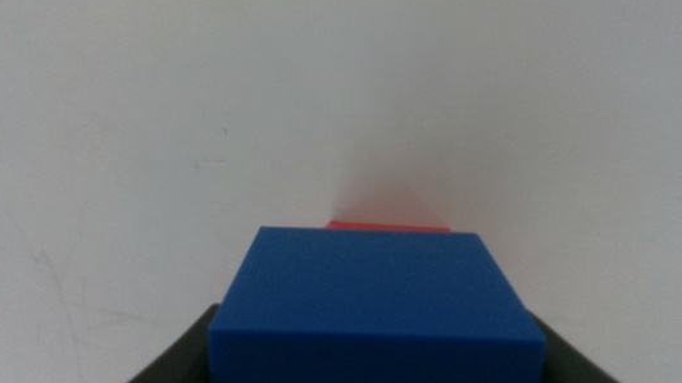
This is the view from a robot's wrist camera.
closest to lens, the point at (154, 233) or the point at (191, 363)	the point at (191, 363)
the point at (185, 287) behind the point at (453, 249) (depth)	11 centimetres
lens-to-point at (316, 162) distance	23 centimetres
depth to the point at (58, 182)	24 centimetres
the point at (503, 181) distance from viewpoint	23 centimetres
